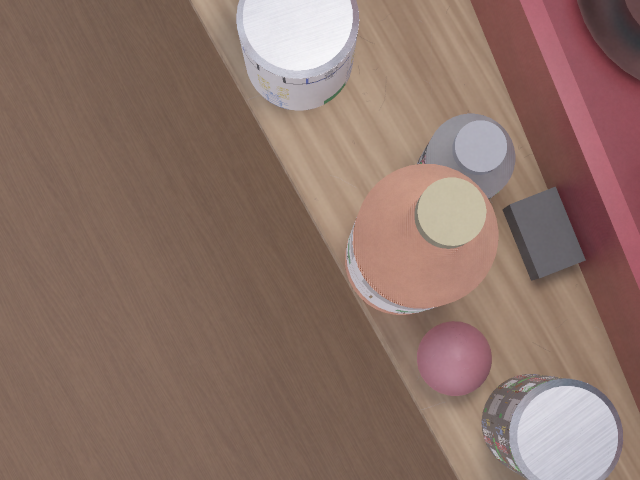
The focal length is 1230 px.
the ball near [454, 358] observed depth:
78.2 cm
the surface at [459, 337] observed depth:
78.7 cm
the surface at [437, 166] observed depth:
65.0 cm
